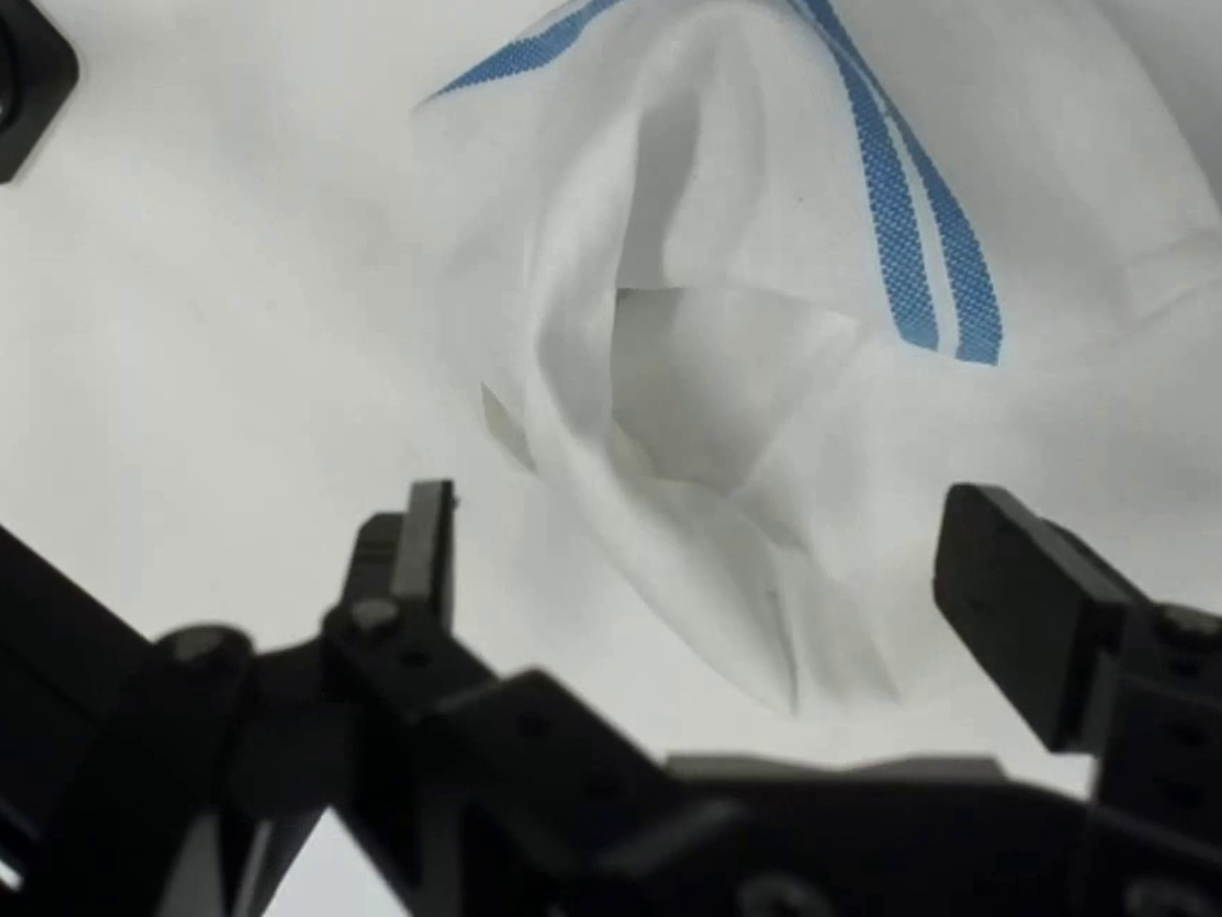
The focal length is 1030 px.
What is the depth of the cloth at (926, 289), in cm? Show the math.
Actual size: about 22.2 cm
Edge pixels: (476, 413), (1217, 210)
Size in pixels = sqrt((1217 - 476)^2 + (413 - 210)^2) = 768 px
Distance from the camera = focal length * actual size / size in pixels = 1030 * 22.2 / 768 = 29.8 cm
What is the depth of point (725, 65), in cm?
28.4
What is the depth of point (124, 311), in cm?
41.9
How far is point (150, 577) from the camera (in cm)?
46.8
